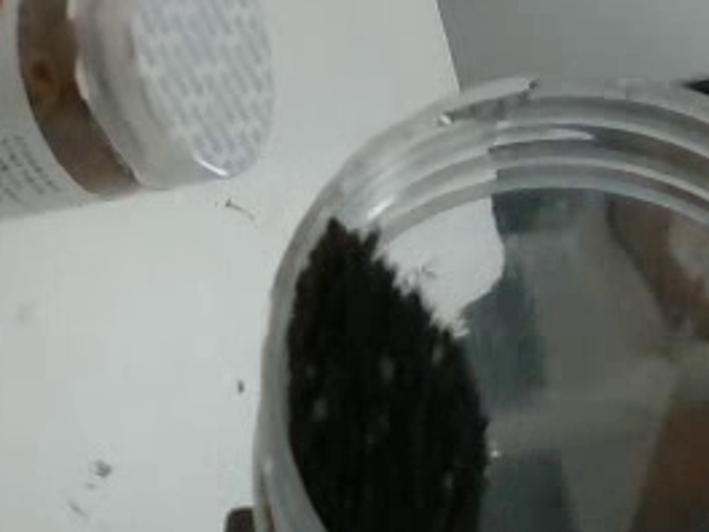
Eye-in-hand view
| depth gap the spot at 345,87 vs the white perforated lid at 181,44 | 14 inches |
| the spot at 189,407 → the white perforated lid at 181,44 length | 9 inches |
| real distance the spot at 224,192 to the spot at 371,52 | 7 inches |
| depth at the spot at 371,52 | 30 inches |
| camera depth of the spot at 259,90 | 16 inches |
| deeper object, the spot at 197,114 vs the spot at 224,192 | The spot at 224,192 |
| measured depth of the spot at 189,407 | 23 inches |
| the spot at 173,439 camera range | 22 inches |
